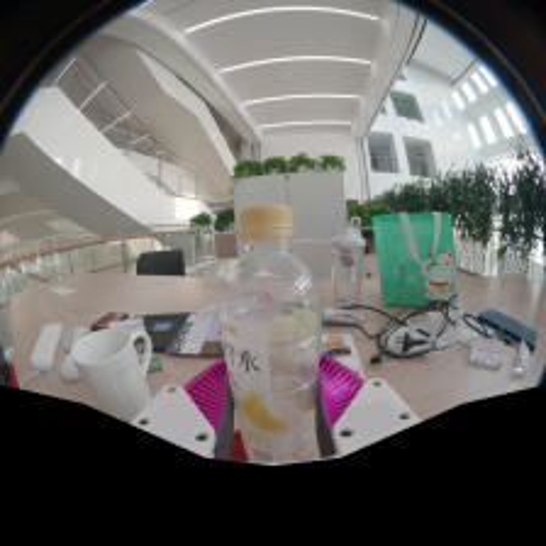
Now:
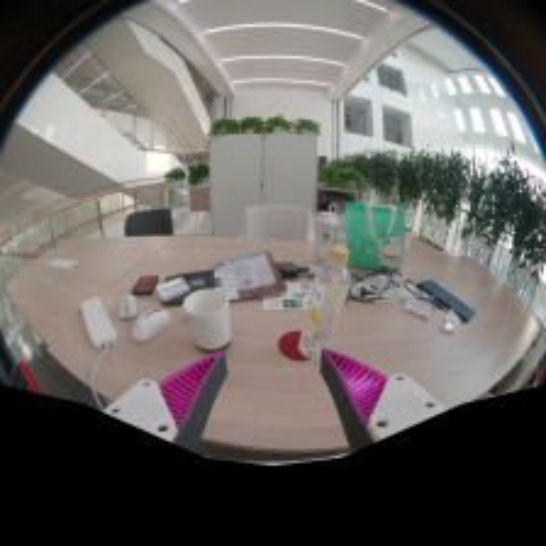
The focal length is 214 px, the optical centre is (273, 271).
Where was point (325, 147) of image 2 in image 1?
[355, 190]
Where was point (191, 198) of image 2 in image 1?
[216, 244]
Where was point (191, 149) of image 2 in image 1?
[222, 199]
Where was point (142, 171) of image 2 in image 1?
[171, 217]
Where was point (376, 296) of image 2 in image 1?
[428, 346]
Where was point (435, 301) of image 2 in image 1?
[502, 335]
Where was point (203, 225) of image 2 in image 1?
[232, 273]
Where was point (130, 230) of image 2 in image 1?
[140, 269]
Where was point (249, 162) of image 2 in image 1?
[275, 205]
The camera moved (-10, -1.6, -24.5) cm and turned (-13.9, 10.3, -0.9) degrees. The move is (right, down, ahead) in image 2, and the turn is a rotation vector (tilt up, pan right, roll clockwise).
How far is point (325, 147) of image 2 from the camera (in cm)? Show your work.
Match in image 1: (355, 190)
Lens distortion: too large to triangulate
Estimated depth ≈ 618.7 cm
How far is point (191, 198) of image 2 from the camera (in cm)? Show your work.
Match in image 1: (216, 244)
Lens distortion: too large to triangulate
Estimated depth ≈ 312.5 cm
